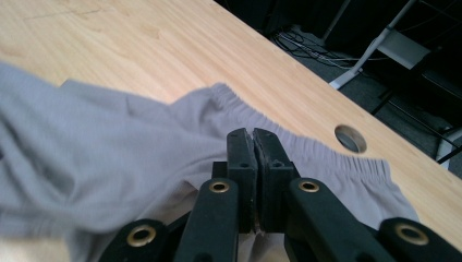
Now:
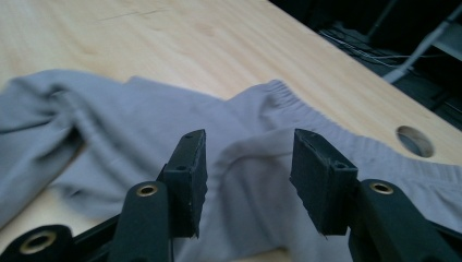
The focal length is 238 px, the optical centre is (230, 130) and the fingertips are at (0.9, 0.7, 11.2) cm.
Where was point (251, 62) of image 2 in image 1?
[196, 65]
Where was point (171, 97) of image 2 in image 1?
[108, 102]
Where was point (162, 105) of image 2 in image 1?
[97, 110]
